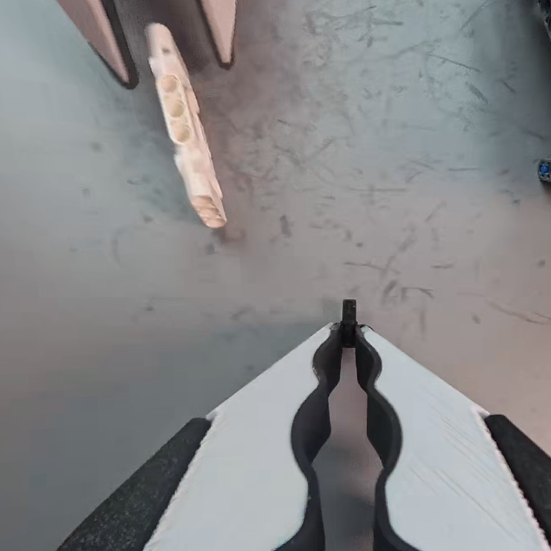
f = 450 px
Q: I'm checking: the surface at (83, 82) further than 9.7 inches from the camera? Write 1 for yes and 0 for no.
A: 0
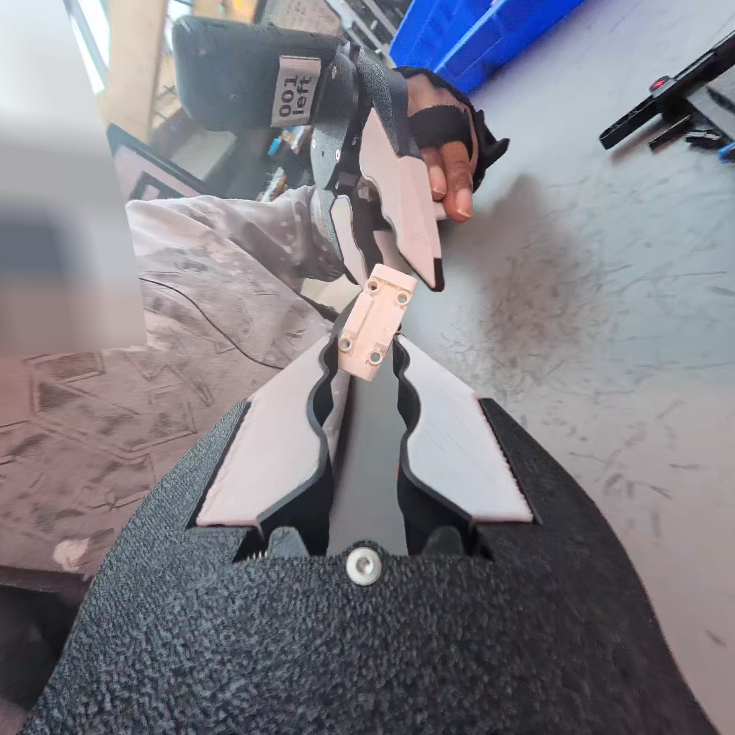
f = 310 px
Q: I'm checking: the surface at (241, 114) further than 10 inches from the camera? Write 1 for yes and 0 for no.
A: 0
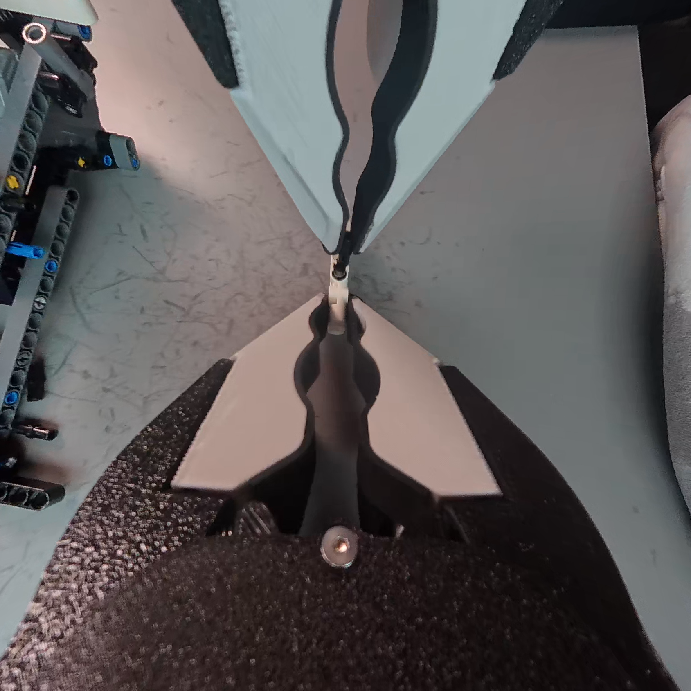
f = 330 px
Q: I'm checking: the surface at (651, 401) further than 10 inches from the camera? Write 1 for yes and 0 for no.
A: 0
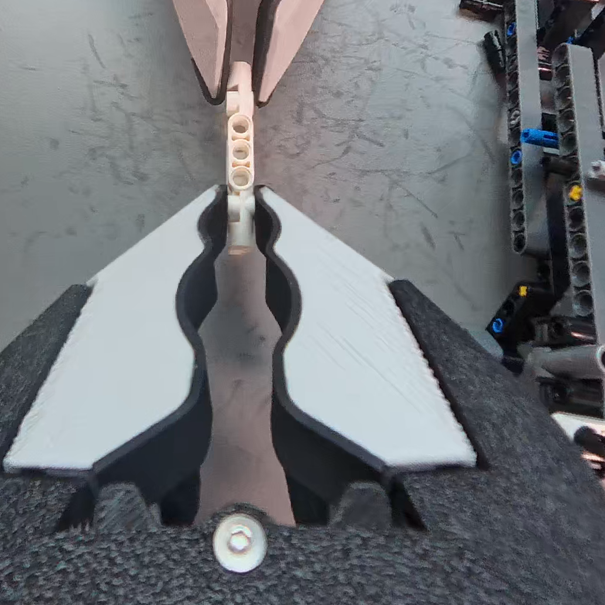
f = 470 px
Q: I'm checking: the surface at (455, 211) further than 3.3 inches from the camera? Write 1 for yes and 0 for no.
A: 1
